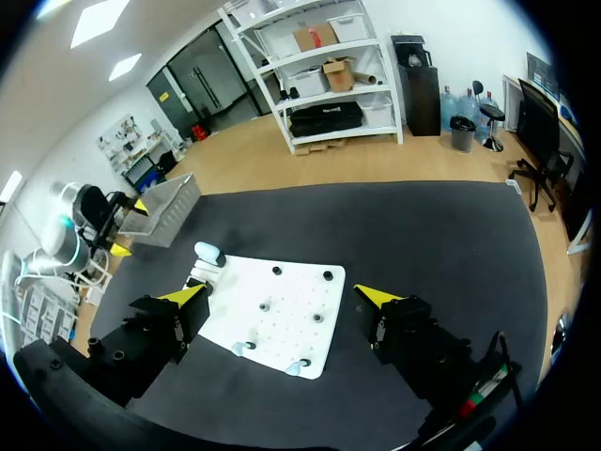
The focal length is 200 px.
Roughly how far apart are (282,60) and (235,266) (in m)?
1.75

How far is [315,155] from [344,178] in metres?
0.51

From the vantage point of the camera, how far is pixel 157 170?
325.8 centimetres

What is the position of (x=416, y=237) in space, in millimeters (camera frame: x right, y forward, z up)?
(192, 252, -27)

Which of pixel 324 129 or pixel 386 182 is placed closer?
pixel 386 182

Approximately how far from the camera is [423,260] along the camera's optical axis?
22.6 cm

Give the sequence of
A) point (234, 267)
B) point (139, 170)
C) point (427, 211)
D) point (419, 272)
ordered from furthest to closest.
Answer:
point (139, 170)
point (234, 267)
point (427, 211)
point (419, 272)

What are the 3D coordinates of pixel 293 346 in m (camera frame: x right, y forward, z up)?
(0.007, 0.219, -0.163)

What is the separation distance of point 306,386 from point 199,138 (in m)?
4.88

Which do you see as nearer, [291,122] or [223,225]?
[223,225]

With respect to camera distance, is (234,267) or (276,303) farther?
(234,267)

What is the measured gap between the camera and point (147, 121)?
3410 mm

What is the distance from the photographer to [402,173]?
1.32 m

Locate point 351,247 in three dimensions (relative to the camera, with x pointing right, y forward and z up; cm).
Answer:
(9.7, 28.9, -4.3)

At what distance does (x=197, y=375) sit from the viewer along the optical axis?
0.729ft

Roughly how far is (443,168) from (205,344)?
1747 mm

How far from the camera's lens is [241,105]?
349.1 centimetres

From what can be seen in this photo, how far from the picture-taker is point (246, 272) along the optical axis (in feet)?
1.06

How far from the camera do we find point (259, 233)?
38.3cm

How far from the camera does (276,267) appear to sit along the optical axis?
0.972 feet

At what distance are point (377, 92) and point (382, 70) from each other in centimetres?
26.8

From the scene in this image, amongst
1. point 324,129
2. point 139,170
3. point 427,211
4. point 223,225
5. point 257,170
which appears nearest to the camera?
point 427,211

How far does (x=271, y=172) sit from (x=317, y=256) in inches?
70.43
